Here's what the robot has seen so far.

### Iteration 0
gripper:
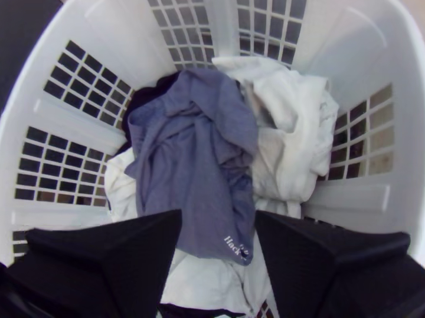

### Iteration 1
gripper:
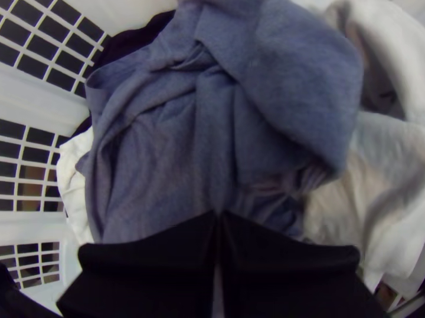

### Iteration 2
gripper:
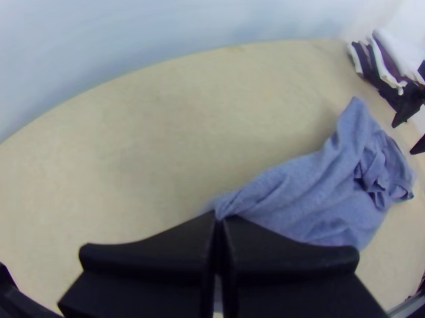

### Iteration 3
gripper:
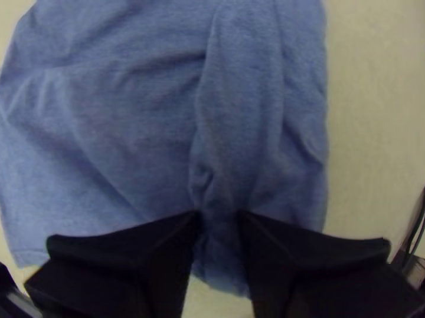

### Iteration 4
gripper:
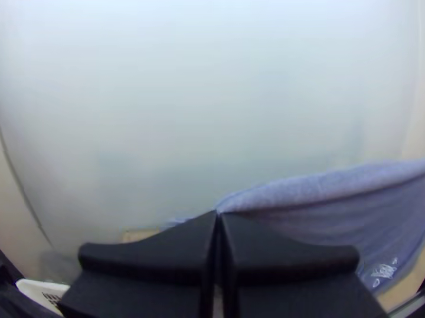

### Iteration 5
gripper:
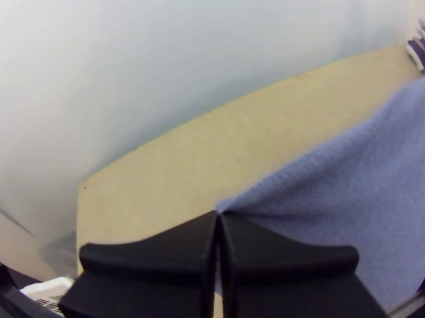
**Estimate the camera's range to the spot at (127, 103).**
About 0.380 metres.

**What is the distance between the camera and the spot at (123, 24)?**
Approximately 0.275 metres.

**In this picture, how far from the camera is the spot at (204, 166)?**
About 0.339 metres.

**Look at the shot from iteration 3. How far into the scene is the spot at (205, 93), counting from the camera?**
0.115 metres.

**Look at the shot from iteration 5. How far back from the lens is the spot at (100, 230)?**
About 0.321 metres from the camera.

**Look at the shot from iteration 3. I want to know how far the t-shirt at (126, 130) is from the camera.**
0.117 metres.

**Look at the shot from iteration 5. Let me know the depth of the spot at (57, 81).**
Approximately 0.284 metres.

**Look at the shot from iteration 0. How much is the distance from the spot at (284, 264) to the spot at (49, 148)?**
Approximately 0.299 metres.

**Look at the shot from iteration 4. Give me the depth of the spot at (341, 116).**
The spot at (341, 116) sits about 0.608 metres away.

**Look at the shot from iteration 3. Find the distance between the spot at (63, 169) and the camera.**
About 0.120 metres from the camera.

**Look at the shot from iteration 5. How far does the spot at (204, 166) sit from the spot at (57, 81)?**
Approximately 0.332 metres.

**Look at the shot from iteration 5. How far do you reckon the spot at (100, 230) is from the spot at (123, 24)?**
0.375 metres or so.

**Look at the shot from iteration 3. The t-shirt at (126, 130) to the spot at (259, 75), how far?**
About 0.088 metres, straight-line.

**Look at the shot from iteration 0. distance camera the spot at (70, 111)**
Roughly 0.234 metres.

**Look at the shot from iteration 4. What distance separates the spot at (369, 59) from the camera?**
Roughly 0.518 metres.

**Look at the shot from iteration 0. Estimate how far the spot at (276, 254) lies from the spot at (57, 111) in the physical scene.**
The distance is about 0.295 metres.

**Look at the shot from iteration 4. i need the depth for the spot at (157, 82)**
Around 0.469 metres.

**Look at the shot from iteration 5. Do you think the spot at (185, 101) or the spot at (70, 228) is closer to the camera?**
The spot at (185, 101) is the nearer one.

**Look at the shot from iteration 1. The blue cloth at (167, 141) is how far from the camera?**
The depth is 0.134 metres.

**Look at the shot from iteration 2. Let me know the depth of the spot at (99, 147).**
About 0.250 metres from the camera.

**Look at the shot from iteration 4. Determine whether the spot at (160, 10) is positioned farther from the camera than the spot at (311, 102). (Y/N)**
N

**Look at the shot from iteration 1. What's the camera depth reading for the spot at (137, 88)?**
Estimated at 0.146 metres.

